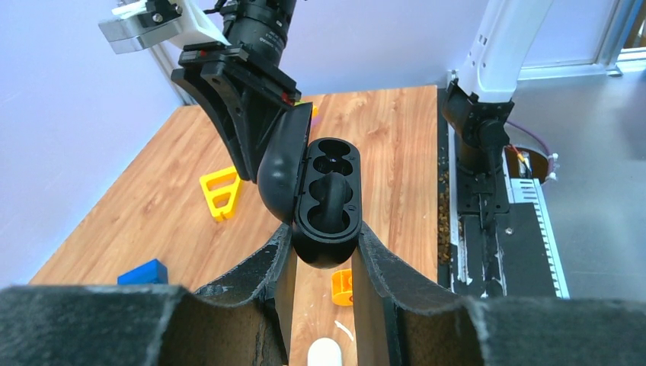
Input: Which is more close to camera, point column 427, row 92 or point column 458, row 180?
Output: Point column 458, row 180 is in front.
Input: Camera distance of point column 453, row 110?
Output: Its depth is about 46.1 cm.
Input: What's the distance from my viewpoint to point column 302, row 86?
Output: 84.9 cm or so.
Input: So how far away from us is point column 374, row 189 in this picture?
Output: Close to 55.7 cm.
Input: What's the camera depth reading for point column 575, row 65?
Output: Estimated at 65.3 cm.
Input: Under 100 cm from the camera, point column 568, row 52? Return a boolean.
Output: True
